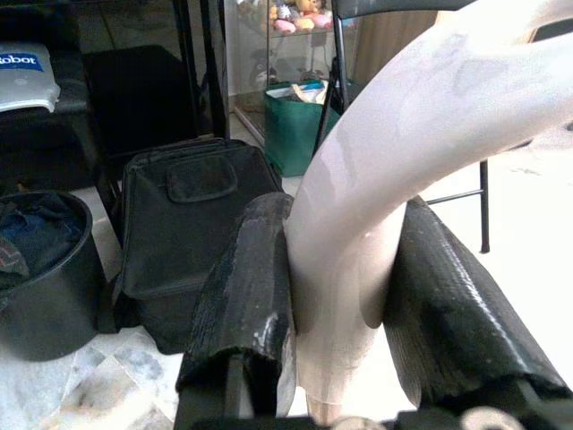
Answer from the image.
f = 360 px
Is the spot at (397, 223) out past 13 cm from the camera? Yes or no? no
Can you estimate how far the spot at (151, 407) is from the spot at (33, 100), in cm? 61.8 cm
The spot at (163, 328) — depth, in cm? 70.6 cm
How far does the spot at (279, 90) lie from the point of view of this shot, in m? 1.229 m
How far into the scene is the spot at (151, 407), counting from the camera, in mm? 697 mm
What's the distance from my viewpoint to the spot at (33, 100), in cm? 62.8 cm
